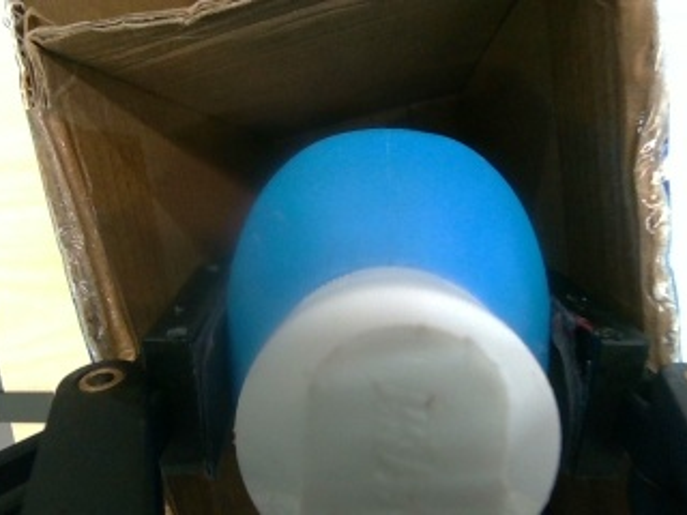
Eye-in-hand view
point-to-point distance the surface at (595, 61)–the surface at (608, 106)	0.3 inches
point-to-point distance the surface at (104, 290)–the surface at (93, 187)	0.9 inches
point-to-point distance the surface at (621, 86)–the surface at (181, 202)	3.8 inches
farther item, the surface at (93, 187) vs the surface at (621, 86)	The surface at (93, 187)
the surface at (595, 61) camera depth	2.6 inches
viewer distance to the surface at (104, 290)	3.0 inches
